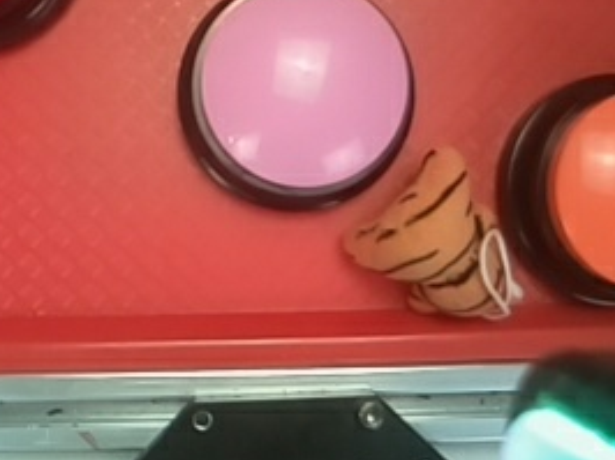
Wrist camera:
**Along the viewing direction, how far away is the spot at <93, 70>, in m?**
Roughly 0.285 meters

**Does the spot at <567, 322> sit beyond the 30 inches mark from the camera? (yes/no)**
No

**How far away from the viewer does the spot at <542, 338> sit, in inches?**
Roughly 11.8 inches

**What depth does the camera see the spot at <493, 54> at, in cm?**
Roughly 30.5 centimeters

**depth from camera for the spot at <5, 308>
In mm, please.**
Roughly 283 millimeters

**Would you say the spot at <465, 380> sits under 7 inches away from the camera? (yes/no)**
No

